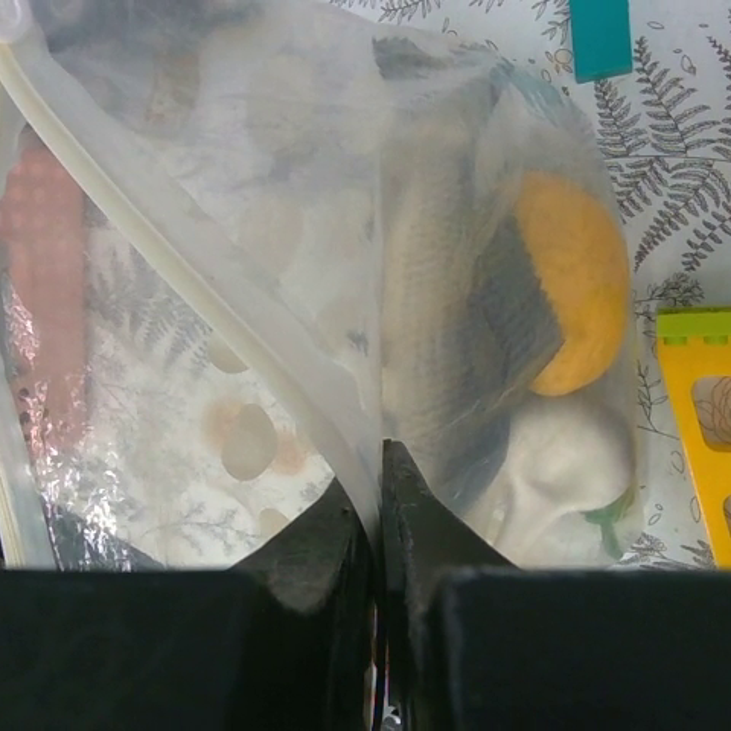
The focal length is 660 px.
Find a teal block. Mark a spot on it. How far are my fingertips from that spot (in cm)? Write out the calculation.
Where the fingertips would meet: pixel (380, 454), depth ≈ 14.9 cm
Teal block: pixel (594, 37), depth ≈ 29.0 cm
Ahead = object depth - fingertip depth = 29.0 - 14.9 = 14.1 cm
Right of the fingertips ≈ 9.4 cm
Down from the fingertips ≈ -16.7 cm
Straight-line distance = sqrt(ahead^2 + right^2 + down^2) = sqrt(14.1^2 + 9.4^2 + (-16.7)^2) = 23.8 cm
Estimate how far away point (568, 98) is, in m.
0.307
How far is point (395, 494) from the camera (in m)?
0.109
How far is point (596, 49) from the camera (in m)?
0.291
